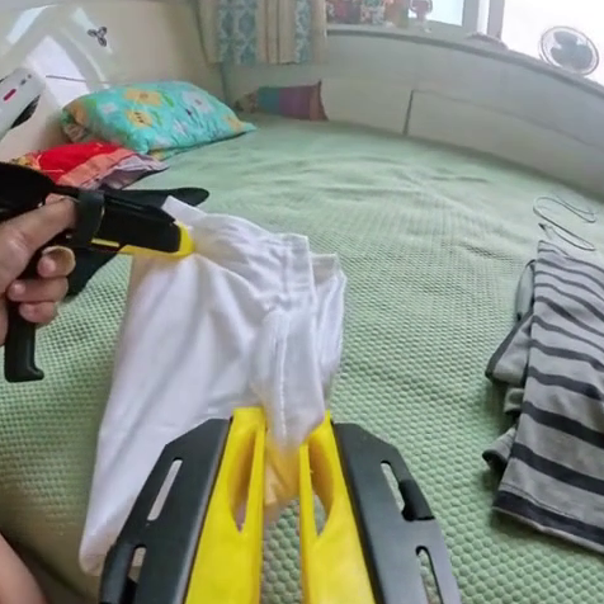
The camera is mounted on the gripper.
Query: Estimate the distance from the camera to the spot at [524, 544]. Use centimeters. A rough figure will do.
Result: approx. 14 centimeters
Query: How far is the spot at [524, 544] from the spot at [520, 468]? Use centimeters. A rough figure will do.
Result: approx. 4 centimeters
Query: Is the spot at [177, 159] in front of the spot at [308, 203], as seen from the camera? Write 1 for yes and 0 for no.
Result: 0
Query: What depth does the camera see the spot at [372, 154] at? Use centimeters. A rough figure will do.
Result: approx. 87 centimeters
